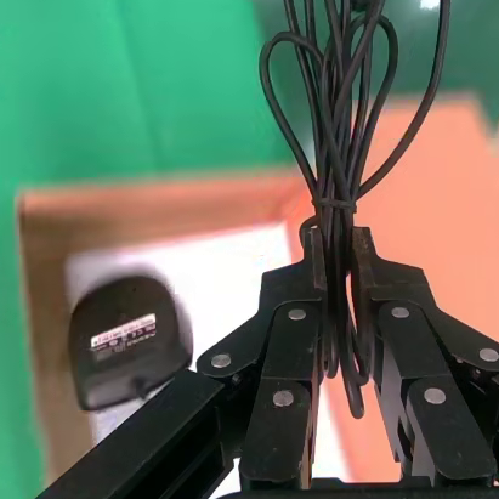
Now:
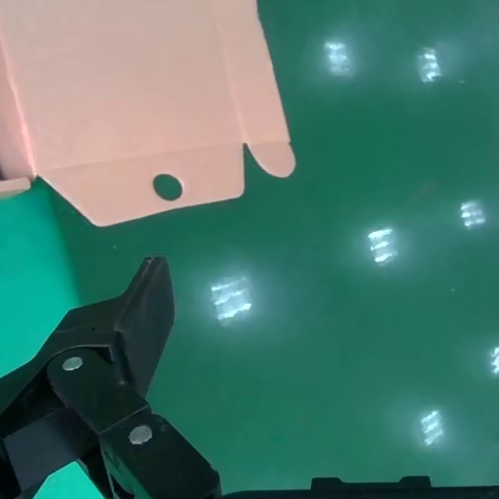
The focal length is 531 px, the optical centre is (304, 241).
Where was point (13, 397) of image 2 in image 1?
on the gripper
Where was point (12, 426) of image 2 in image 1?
on the gripper
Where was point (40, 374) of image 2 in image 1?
on the gripper
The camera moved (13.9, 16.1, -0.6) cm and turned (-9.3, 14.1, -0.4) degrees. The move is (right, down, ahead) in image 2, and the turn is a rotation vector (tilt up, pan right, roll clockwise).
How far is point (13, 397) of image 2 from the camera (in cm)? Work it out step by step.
Match in image 1: it moves with the camera, so can't triangulate
Estimated depth ≈ 9.4 cm
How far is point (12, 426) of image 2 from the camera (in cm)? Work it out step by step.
Match in image 1: it moves with the camera, so can't triangulate
Estimated depth ≈ 9.1 cm
